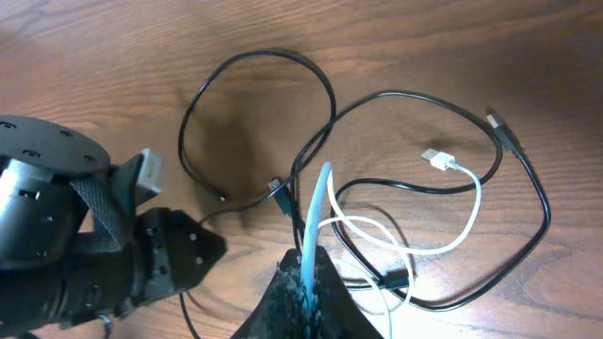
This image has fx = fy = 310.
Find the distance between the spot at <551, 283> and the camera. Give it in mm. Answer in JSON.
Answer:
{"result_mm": 237}
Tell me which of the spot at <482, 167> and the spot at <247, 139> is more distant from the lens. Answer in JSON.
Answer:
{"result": "spot at <247, 139>"}
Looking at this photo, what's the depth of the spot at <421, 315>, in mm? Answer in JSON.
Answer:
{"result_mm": 272}
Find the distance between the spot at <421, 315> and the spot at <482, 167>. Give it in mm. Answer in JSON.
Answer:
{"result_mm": 142}
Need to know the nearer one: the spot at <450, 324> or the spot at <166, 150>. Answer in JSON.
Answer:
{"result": "spot at <450, 324>"}
